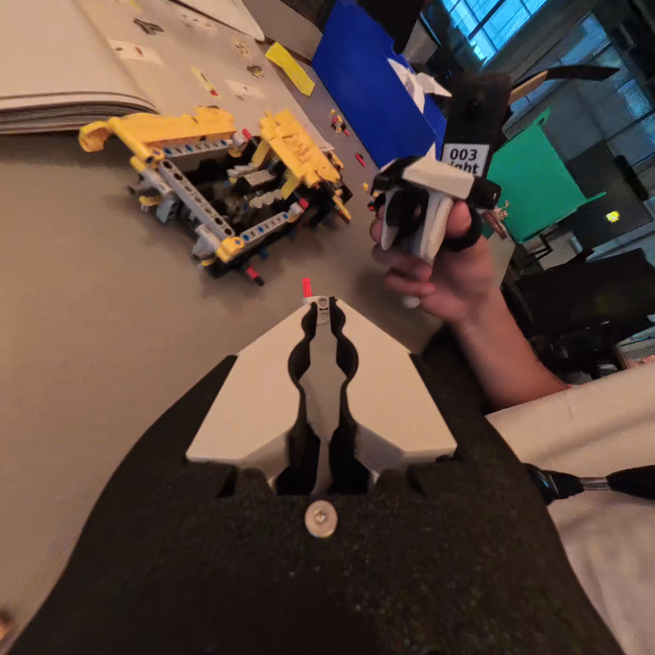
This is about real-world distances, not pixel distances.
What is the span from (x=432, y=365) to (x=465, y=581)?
28.0 cm

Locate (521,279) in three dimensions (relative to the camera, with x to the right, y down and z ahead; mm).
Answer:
(952, -234, 1349)

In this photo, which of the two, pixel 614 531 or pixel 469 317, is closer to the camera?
pixel 614 531

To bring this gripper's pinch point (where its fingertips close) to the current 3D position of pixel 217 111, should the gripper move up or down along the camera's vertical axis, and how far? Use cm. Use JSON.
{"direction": "up", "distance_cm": 14.2}

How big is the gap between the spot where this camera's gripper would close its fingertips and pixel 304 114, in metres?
0.381

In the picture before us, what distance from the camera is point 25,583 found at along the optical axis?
0.098m

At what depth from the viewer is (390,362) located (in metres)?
0.092

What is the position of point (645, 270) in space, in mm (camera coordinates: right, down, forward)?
(1174, -210, 1015)

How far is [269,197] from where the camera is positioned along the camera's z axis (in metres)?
0.211

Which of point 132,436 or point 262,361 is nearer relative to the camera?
point 262,361

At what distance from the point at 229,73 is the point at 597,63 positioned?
7466mm

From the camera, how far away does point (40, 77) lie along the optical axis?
0.152 metres

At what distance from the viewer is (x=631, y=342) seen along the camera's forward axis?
380.3 centimetres

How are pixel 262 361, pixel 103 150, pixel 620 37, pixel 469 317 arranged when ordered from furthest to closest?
pixel 620 37 → pixel 469 317 → pixel 103 150 → pixel 262 361

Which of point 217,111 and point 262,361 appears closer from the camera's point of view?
point 262,361

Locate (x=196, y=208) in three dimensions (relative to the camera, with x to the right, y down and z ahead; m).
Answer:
(-0.078, -0.071, 0.163)

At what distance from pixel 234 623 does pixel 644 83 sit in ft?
25.996

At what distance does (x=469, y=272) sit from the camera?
10.06 inches

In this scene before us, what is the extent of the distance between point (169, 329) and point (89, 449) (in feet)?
0.224

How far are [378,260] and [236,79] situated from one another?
276 mm

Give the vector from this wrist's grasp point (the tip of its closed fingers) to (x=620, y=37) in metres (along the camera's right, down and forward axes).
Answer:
(4.582, -4.530, 4.152)

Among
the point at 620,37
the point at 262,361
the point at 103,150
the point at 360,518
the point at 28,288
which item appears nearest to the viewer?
the point at 360,518

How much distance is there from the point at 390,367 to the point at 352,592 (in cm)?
5.8

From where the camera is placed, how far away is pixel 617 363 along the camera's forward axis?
2613 millimetres

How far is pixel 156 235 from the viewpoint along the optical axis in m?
0.183

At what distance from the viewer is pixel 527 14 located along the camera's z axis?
4.591 m

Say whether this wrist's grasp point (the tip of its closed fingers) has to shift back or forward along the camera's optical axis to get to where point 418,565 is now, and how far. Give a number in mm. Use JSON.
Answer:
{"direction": "back", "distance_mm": 108}
